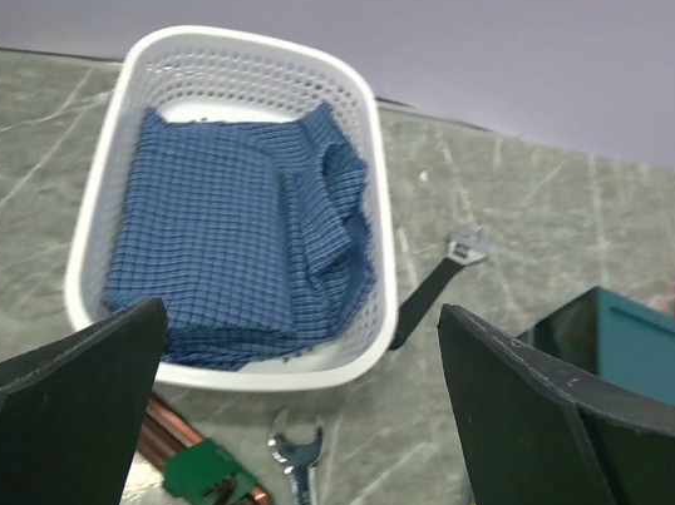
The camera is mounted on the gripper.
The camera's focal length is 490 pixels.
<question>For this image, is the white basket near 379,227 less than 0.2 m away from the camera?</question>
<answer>no</answer>
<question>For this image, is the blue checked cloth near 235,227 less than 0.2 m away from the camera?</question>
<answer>no</answer>
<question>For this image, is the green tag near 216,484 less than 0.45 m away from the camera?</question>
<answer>yes</answer>
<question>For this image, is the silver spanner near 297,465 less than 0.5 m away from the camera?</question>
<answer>yes</answer>
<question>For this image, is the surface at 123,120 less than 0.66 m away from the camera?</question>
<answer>yes</answer>
